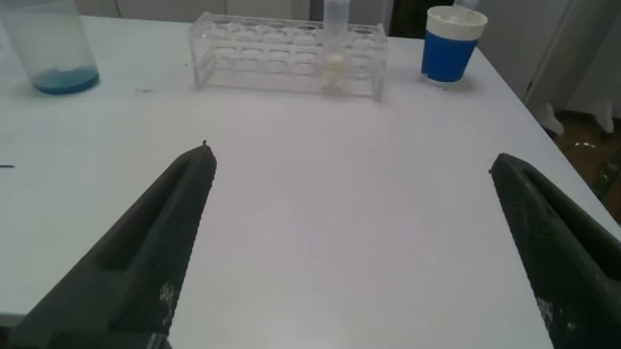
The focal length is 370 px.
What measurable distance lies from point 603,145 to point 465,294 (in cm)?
188.0

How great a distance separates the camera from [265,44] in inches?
18.24

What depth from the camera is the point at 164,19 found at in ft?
4.492

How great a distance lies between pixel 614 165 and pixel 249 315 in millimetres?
1179

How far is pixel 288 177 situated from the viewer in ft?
1.134

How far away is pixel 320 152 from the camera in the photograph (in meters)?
0.379

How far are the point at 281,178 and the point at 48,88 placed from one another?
0.315m

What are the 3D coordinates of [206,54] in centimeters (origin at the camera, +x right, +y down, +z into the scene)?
(-13.1, -15.1, 46.4)

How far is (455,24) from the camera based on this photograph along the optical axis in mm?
448

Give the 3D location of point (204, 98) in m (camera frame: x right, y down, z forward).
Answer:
(-0.131, -0.095, 0.458)

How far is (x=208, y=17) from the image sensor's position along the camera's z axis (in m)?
0.475

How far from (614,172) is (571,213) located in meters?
1.197

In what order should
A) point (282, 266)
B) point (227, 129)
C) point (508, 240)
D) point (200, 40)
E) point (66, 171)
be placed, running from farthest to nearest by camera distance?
point (200, 40) > point (227, 129) > point (66, 171) > point (508, 240) > point (282, 266)

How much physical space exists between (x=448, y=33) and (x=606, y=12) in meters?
1.571

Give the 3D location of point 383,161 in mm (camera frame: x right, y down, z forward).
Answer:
(75, -14, 371)

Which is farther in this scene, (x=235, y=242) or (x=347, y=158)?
(x=347, y=158)

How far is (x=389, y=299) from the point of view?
250mm

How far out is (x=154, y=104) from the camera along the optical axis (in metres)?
0.441

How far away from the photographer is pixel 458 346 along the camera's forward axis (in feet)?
0.740

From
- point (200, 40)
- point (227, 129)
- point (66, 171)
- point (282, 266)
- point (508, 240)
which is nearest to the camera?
point (282, 266)

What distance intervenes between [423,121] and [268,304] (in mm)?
293

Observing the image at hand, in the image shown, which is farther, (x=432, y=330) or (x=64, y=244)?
(x=64, y=244)
